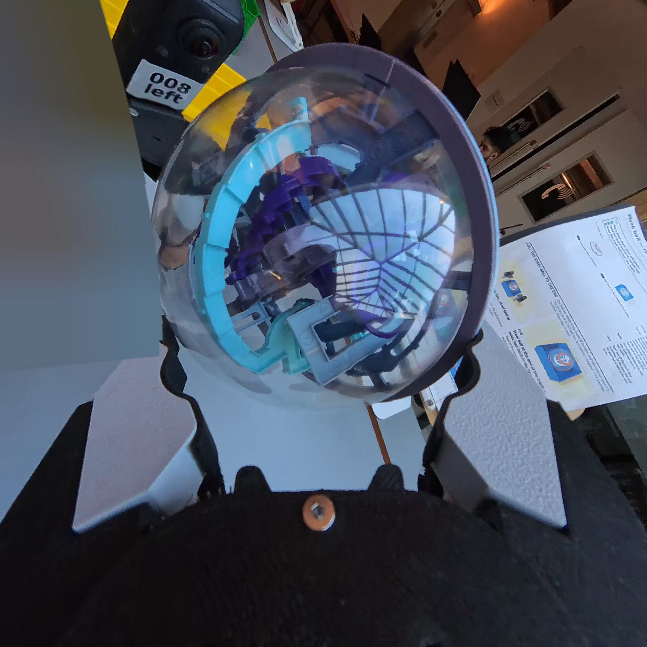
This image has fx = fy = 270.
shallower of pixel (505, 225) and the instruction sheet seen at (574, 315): the instruction sheet seen at (574, 315)
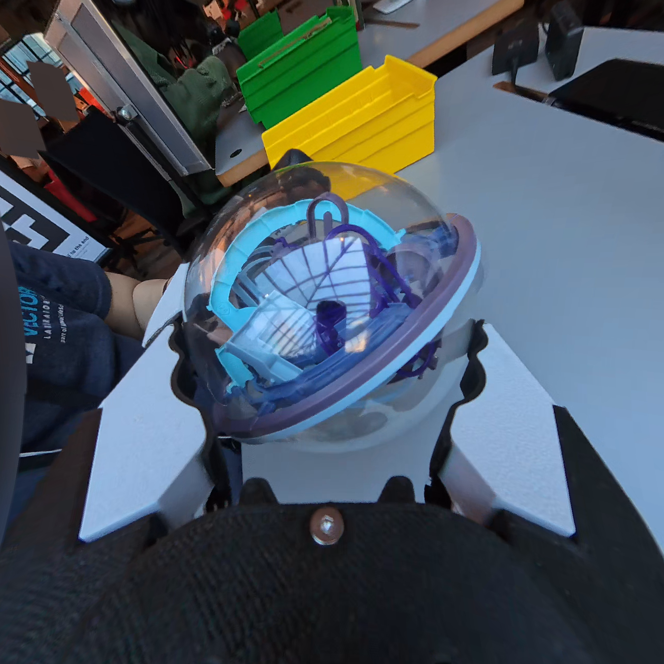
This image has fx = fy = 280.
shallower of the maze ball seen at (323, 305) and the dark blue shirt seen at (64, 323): the maze ball
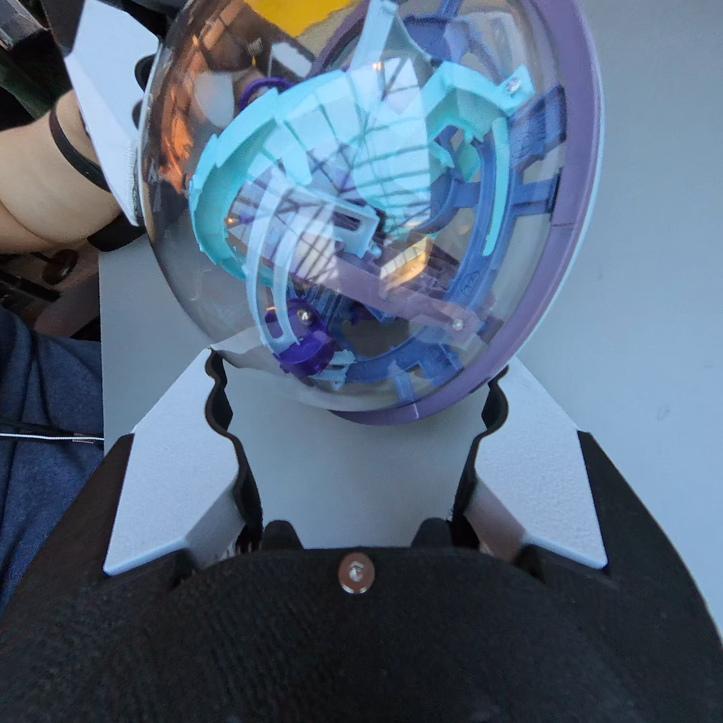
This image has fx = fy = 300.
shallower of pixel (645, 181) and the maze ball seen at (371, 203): the maze ball seen at (371, 203)
